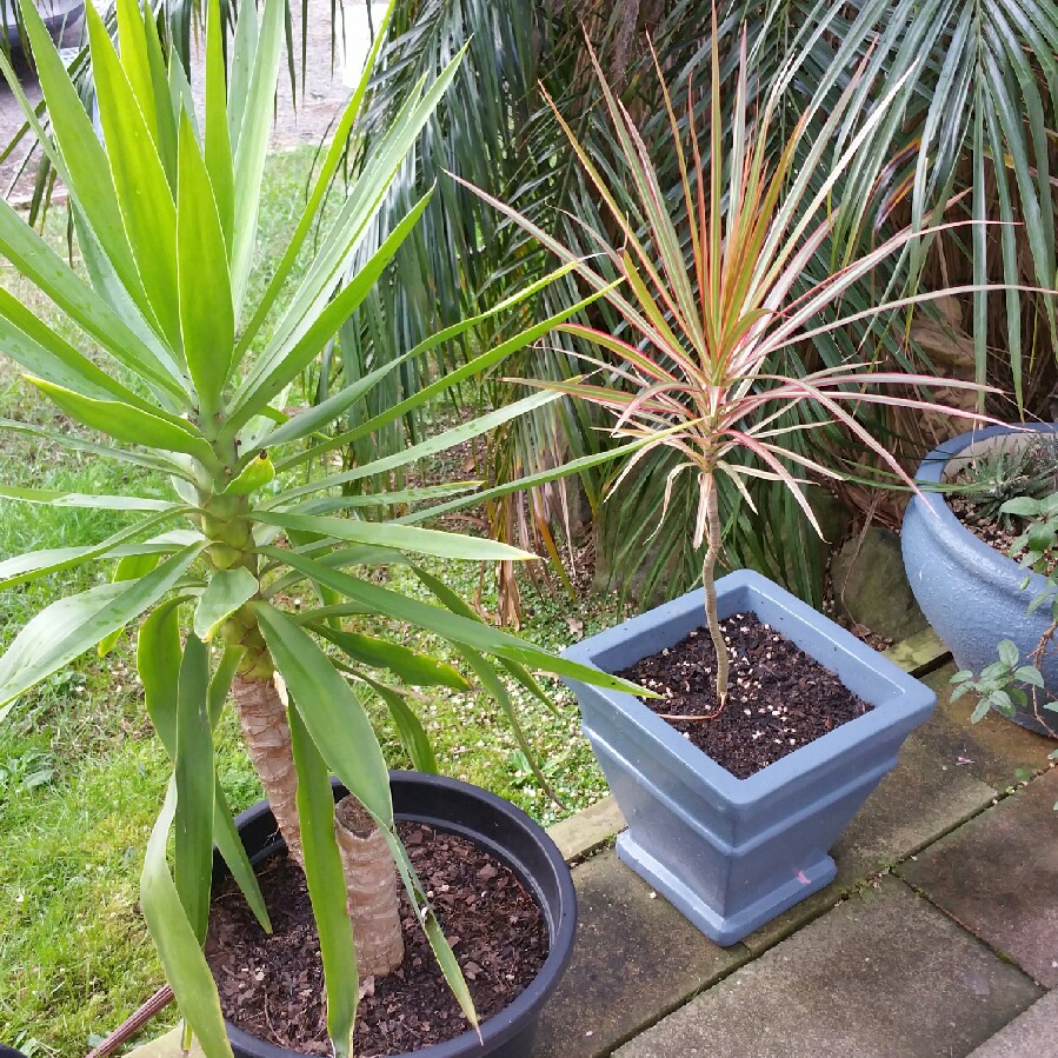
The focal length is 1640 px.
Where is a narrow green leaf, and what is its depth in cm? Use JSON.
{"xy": [447, 623], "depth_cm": 140.4}
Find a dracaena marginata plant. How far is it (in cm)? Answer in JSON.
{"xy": [731, 297], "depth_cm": 154.2}
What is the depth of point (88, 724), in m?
2.27
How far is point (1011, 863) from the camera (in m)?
1.98
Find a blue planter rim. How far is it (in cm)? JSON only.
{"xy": [800, 760], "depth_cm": 172.9}
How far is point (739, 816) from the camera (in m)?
1.69
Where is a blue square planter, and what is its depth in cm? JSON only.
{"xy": [720, 810], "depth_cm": 170.3}
